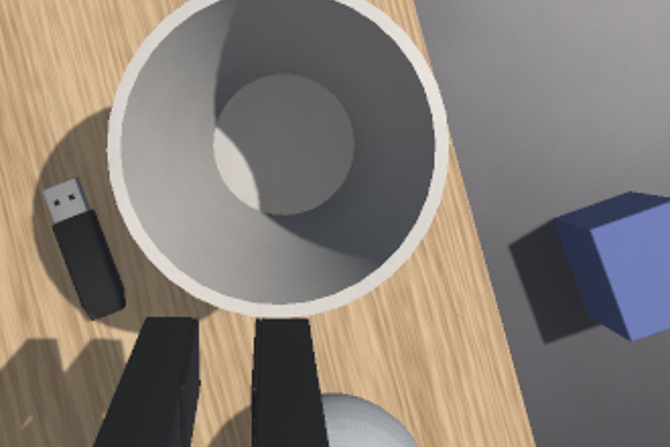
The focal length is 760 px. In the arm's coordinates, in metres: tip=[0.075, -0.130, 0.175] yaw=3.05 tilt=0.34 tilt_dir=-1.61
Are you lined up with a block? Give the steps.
Block: pixel (636, 265)
Spot straight below the gripper: (258, 256)
Error right in the image ~ 0.111 m
Error up in the image ~ 0.004 m
Image right, in the arm's axes = (cos(yaw), sin(yaw)) = (cos(3.05), sin(3.05)) = (-0.996, 0.091)
Image up, in the arm's axes = (-sin(yaw), cos(yaw)) = (-0.091, -0.996)
Move = error right * image right + error up * image up = 0.111 * (-0.996, 0.091) + 0.004 * (-0.091, -0.996) = (-0.111, 0.006) m
Target = tip + move = (0.075, -0.130) + (-0.111, 0.006) = (-0.036, -0.124) m
Distance to move = sqrt((-0.111)**2 + 0.006**2) = 0.111 m
Lined up (within 0.02 m)? 0.111 >= 0.02, so no
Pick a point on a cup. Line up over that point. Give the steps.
Cup: pixel (279, 147)
Spot straight below the gripper: (258, 256)
Error right in the image ~ 0.007 m
Error up in the image ~ 0.038 m
Image right, in the arm's axes = (cos(yaw), sin(yaw)) = (cos(3.05), sin(3.05)) = (-0.996, 0.091)
Image up, in the arm's axes = (-sin(yaw), cos(yaw)) = (-0.091, -0.996)
Move = error right * image right + error up * image up = 0.007 * (-0.996, 0.091) + 0.038 * (-0.091, -0.996) = (-0.010, -0.037) m
Target = tip + move = (0.075, -0.130) + (-0.010, -0.037) = (0.065, -0.167) m
Distance to move = sqrt((-0.010)**2 + (-0.037)**2) = 0.038 m
Lined up before moving (within 0.02 m)? 0.038 >= 0.02, so no
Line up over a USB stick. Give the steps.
USB stick: pixel (84, 250)
Spot straight below the gripper: (258, 256)
Error right in the image ~ -0.057 m
Error up in the image ~ 0.003 m
Image right, in the arm's axes = (cos(yaw), sin(yaw)) = (cos(3.05), sin(3.05)) = (-0.996, 0.091)
Image up, in the arm's axes = (-sin(yaw), cos(yaw)) = (-0.091, -0.996)
Move = error right * image right + error up * image up = -0.057 * (-0.996, 0.091) + 0.003 * (-0.091, -0.996) = (0.056, -0.008) m
Target = tip + move = (0.075, -0.130) + (0.056, -0.008) = (0.131, -0.138) m
Distance to move = sqrt(0.056**2 + (-0.008)**2) = 0.057 m
Lined up before moving (within 0.02 m)? 0.057 >= 0.02, so no
